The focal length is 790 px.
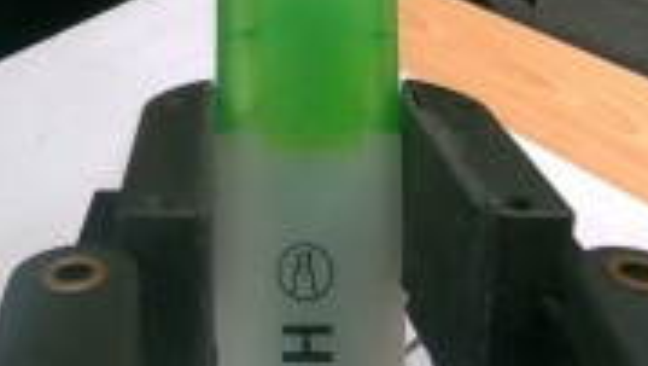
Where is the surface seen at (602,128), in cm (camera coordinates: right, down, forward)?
(13.5, -2.7, 40.0)

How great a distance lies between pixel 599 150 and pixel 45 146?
0.273m

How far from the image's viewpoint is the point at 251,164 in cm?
9.3

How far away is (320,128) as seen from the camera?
0.312ft

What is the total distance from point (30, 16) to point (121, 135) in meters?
0.580

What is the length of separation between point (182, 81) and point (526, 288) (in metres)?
0.367

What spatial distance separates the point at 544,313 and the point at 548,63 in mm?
385

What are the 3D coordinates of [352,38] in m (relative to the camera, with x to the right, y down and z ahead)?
(0.003, -0.018, 0.096)

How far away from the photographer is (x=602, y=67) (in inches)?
17.11

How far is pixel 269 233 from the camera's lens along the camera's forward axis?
0.092 m

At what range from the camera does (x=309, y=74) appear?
0.095m

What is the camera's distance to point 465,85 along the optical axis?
433mm

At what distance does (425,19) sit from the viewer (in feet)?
1.590

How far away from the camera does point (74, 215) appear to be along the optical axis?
14.02 inches

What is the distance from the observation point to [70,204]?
0.361 metres

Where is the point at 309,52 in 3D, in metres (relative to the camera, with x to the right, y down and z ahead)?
(-0.002, -0.016, 0.095)

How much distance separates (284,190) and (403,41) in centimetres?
38.8
